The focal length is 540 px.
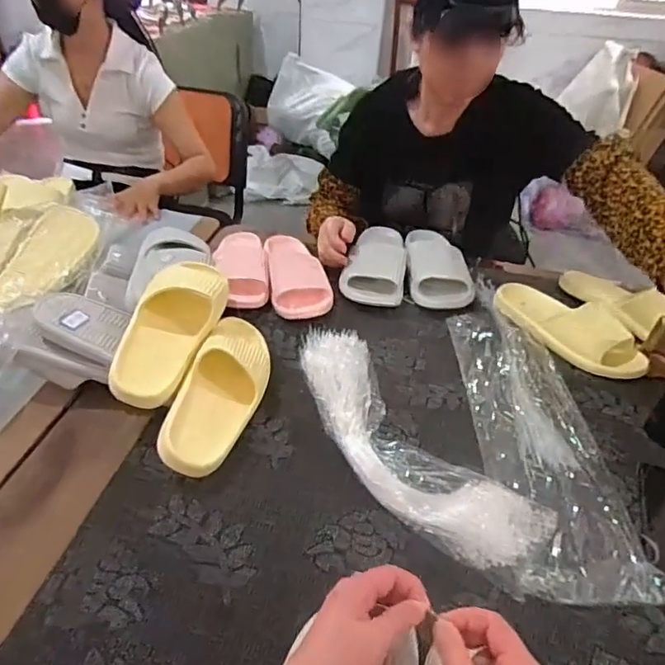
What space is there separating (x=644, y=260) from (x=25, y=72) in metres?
1.34

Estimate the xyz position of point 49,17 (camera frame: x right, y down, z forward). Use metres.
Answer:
(-0.616, -0.684, 1.172)

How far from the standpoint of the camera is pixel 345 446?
656 millimetres

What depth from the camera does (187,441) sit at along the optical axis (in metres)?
0.60

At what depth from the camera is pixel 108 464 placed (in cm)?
63.0

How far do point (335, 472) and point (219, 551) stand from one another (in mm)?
162

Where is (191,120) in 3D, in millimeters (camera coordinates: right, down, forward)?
(-366, -553, 1405)

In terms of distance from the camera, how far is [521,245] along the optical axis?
118.0 centimetres

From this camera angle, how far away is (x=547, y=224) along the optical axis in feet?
8.71

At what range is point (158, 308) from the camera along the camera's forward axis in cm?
68.5

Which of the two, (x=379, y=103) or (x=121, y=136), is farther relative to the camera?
(x=121, y=136)

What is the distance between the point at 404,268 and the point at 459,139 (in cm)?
34.0

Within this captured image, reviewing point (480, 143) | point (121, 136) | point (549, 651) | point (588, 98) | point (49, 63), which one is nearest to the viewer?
point (549, 651)

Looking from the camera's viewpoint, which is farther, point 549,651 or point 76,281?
point 76,281

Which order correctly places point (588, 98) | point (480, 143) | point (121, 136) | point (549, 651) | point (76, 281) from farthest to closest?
point (588, 98) > point (121, 136) > point (480, 143) > point (76, 281) > point (549, 651)

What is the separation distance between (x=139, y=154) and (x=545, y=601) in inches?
53.62

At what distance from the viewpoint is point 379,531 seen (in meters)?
0.59

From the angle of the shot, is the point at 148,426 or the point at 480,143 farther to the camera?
the point at 480,143

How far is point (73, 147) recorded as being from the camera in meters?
1.37

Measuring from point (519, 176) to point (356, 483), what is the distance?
2.531 ft

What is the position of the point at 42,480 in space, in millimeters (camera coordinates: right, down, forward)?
(-326, 166, 606)

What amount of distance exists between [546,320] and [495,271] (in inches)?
9.21

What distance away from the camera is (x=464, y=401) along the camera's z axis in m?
0.76
